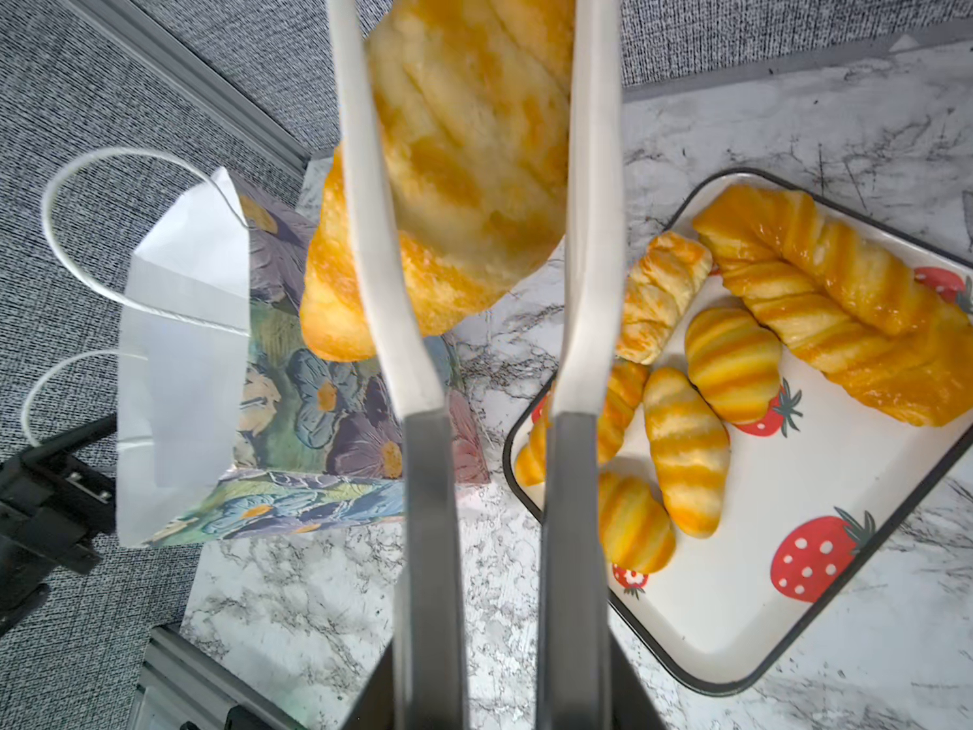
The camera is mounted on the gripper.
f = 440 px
I'm about to grab the pale pastry at column 690, row 444. How wide is it? Answer in centimetres. Return JSON.

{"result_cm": 6.0}

How far is the white strawberry-print tray at column 834, row 469 away from the pale pastry at column 690, row 444? Answer in centimetres. Return JSON.

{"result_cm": 10.5}

How far is the white strawberry-print tray at column 834, row 469 from me, looking through this camera? Answer in centimetres. Return JSON.

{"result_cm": 33.2}

